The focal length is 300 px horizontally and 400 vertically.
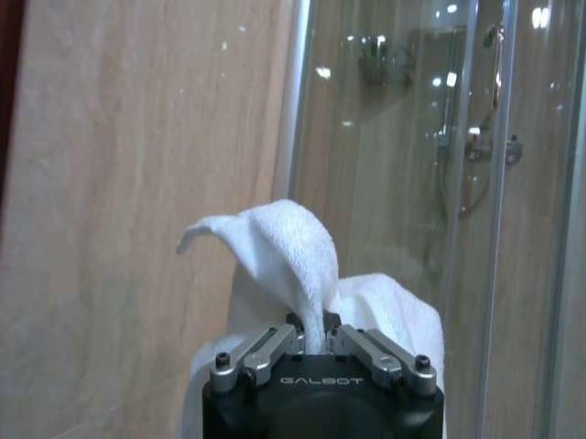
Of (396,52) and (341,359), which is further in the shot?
(396,52)

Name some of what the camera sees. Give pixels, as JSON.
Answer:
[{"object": "shower glass", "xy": [403, 138]}]

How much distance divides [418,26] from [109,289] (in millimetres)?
697

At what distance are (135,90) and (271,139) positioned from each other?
34.5 cm

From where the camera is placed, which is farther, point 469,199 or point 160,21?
point 469,199

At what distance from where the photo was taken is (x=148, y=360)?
17.78 inches

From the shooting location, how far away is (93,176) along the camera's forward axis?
0.354 metres

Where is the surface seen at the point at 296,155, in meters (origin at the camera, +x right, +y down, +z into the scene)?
(-0.001, -0.121, 0.726)

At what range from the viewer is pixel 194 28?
1.511ft

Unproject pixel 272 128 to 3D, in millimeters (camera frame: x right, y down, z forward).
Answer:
(-56, -164, 696)

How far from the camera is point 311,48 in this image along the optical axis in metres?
0.738

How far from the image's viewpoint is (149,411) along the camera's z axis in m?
0.461

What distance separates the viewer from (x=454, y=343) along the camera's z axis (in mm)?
578

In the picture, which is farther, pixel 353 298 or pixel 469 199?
pixel 469 199

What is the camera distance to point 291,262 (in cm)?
18.6

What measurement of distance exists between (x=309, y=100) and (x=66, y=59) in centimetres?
51.0

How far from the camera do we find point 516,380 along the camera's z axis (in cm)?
113.8

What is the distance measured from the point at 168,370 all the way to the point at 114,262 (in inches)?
6.97
